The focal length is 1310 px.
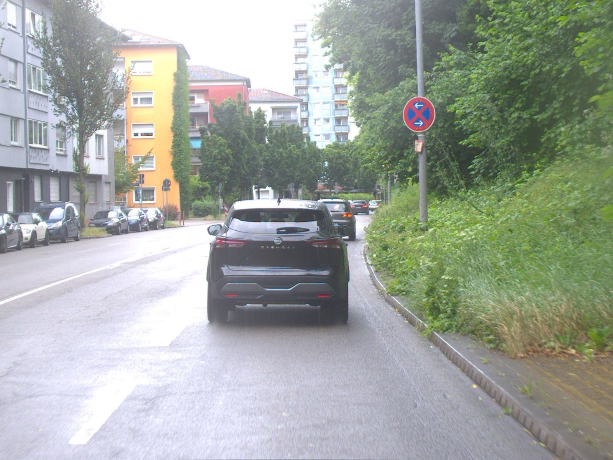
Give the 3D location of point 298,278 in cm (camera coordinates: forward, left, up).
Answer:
(1578, 10, -58)

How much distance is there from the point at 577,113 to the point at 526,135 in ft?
3.80

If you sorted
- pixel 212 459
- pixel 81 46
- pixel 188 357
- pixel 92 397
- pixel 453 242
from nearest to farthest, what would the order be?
pixel 212 459 → pixel 92 397 → pixel 188 357 → pixel 453 242 → pixel 81 46

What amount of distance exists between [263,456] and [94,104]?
194ft

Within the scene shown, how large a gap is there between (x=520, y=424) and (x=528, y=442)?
53cm

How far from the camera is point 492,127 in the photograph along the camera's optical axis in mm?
26875

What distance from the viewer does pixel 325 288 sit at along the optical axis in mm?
15736

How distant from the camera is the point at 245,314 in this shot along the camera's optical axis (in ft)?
52.3

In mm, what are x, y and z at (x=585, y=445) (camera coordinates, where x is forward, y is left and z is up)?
(7966, -1686, -1293)

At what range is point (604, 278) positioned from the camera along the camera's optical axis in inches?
516

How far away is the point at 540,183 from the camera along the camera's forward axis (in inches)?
938

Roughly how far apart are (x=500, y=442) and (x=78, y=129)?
7051 centimetres

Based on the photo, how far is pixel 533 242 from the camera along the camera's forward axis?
1703 centimetres

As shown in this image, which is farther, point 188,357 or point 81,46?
point 81,46

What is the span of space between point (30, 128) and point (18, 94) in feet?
10.5

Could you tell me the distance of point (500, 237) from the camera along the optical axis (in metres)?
18.2

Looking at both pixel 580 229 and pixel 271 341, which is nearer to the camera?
pixel 271 341

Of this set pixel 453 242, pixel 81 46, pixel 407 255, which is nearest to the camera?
pixel 453 242

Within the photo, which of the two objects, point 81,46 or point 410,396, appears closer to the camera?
point 410,396

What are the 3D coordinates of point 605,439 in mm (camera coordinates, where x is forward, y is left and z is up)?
(8254, -1869, -1302)

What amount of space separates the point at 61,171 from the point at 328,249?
2381 inches

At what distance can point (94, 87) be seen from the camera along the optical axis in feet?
211

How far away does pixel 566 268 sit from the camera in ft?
47.6
